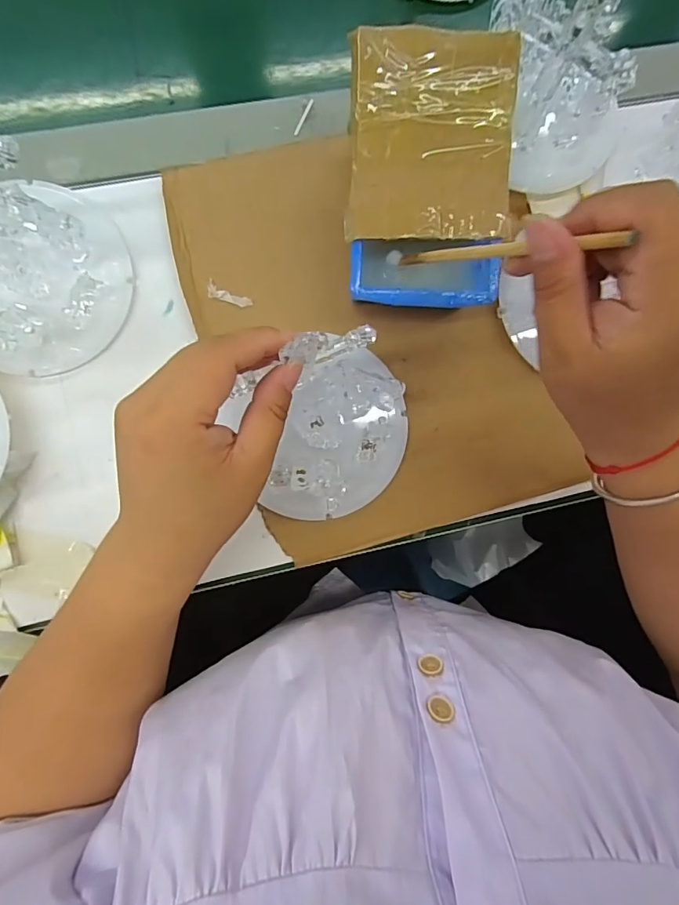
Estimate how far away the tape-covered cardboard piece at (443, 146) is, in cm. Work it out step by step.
Edges: (431, 27), (431, 239)
Actual size ≈ 12.7 cm
Size in the image = 239 − 27 = 212 px
Focal length ≈ 470 px
Distance = focal length × actual size ÷ size in the image = 470 × 12.7 ÷ 212 = 28.2 cm
